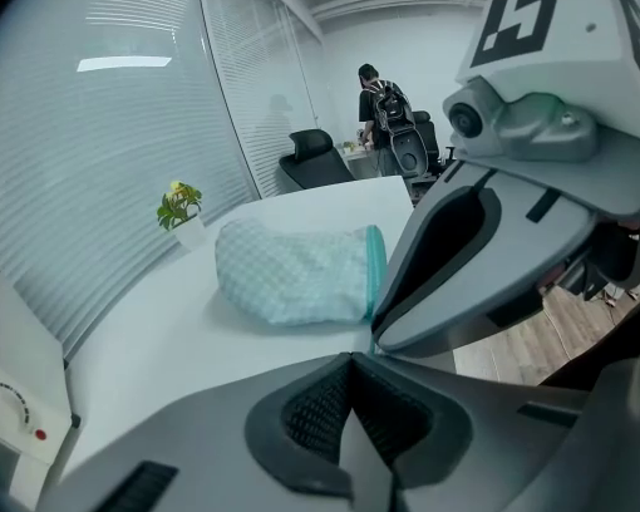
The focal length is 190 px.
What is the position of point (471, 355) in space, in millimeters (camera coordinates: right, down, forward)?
(665, 452, 618)

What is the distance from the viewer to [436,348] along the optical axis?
0.088 meters

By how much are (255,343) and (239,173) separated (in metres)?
0.745

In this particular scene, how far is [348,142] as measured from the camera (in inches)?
85.71

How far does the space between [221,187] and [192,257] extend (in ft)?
1.233

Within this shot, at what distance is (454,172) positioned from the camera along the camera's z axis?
103 mm

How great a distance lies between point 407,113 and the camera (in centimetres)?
124.9

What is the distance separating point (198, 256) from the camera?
0.365 metres

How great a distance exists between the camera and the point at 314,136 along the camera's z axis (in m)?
1.044

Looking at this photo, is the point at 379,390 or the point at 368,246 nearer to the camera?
the point at 379,390

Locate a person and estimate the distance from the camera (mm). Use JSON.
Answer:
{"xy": [379, 101], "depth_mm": 1238}

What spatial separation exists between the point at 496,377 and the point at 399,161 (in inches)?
62.82

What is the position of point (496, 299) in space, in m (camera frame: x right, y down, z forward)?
(0.073, 0.018, 0.057)

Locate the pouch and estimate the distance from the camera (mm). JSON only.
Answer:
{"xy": [296, 271], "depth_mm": 201}

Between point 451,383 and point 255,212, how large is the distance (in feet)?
1.807

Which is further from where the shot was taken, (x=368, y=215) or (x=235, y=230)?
(x=368, y=215)

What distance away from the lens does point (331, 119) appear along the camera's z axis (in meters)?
1.870

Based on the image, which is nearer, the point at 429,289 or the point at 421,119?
the point at 429,289

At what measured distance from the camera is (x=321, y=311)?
0.141 meters
